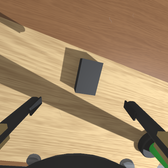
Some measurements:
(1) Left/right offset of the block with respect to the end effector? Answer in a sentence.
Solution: Centering the tool tip on the block calls for a sideways translation of 1 cm to the right.
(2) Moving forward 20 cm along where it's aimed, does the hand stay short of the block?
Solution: Nope.
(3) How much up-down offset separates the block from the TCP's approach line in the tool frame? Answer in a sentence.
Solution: The TCP, moving up or down in the tool frame to center on the block, needs to go 1 cm up.
